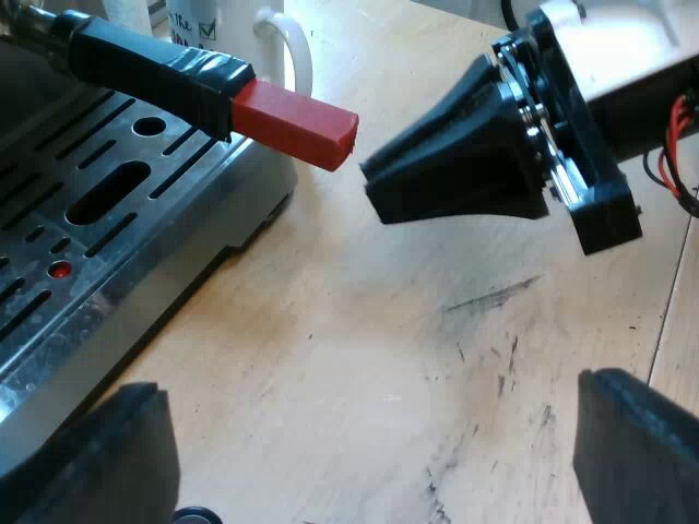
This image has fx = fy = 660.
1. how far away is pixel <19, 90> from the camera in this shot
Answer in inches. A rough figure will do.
15 in
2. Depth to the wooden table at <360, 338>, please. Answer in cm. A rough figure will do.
37 cm
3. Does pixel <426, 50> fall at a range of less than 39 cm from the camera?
No
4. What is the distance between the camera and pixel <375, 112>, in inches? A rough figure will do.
20 in
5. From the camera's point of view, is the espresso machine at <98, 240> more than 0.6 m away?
No
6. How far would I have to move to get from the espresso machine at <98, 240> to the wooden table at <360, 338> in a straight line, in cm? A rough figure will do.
15 cm
